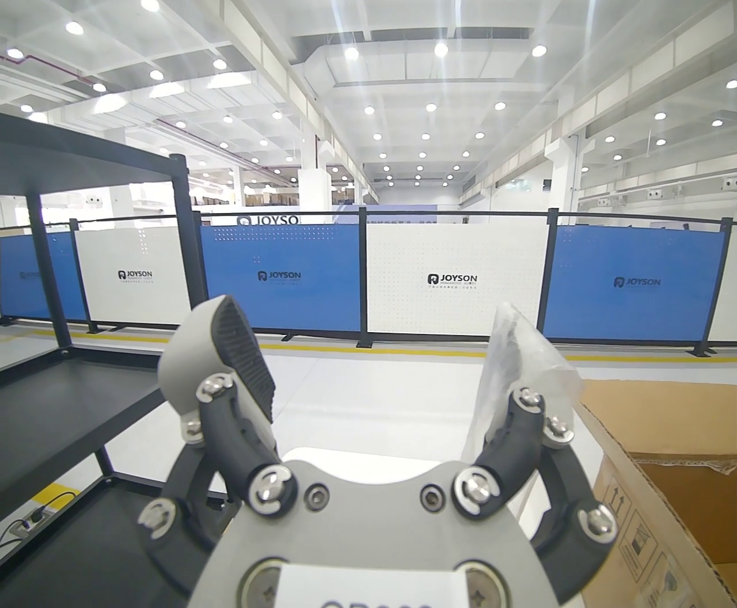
- camera depth of the open cardboard box at pixel (x=662, y=414): 0.9 ft
- distance camera to the point at (x=404, y=358): 7.4 ft
- the point at (x=212, y=163) depth (from camera): 30.0 ft
- the point at (x=482, y=300) camera depth: 7.4 ft
- sensor-to-point at (x=453, y=250) distance: 7.2 ft
- depth at the point at (x=333, y=103): 28.6 ft
- camera distance the point at (x=254, y=184) minus the point at (x=478, y=23): 15.6 ft
